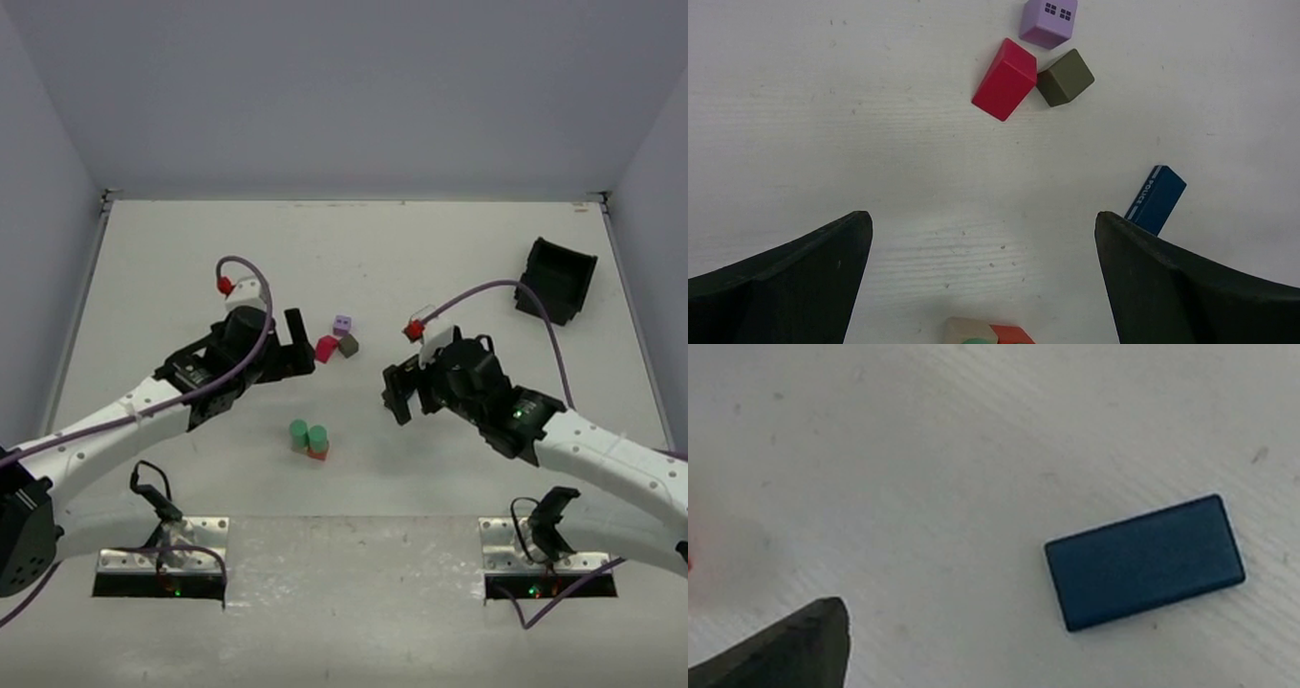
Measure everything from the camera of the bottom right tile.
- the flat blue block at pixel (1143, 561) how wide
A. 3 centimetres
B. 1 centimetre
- A
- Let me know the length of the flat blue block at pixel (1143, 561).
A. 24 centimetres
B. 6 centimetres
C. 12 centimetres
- B
